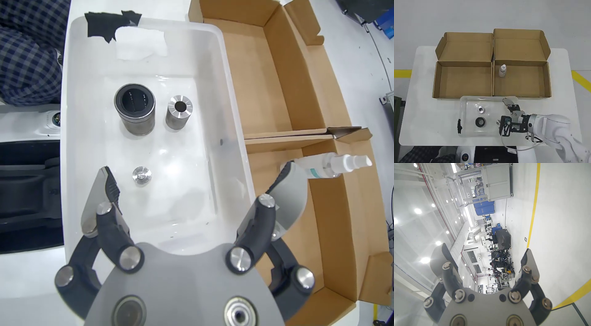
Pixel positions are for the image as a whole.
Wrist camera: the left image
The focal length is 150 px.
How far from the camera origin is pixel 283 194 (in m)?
0.087

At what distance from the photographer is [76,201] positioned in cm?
14.6

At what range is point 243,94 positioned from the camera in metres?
0.310

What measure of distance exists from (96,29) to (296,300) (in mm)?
305

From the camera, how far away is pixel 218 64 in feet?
0.687

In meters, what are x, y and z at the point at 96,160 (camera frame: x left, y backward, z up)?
(0.145, -0.227, -0.005)

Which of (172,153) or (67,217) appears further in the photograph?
(172,153)

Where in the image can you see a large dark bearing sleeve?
[135,112]

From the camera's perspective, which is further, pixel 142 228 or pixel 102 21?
pixel 142 228

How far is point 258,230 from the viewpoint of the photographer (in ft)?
0.235

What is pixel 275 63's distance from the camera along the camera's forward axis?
34.4 centimetres

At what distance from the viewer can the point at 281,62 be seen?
0.330 m

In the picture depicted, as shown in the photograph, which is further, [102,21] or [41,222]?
[41,222]

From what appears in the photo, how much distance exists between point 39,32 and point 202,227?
2.091 feet

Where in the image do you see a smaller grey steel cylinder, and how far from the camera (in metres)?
(179,112), 0.221 metres

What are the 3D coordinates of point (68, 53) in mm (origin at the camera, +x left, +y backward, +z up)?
(137, -156, 118)

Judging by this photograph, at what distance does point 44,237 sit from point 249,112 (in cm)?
66.7

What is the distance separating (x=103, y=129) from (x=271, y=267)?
0.388m

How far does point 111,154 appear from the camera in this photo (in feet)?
0.778

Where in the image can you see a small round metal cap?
(141, 175)
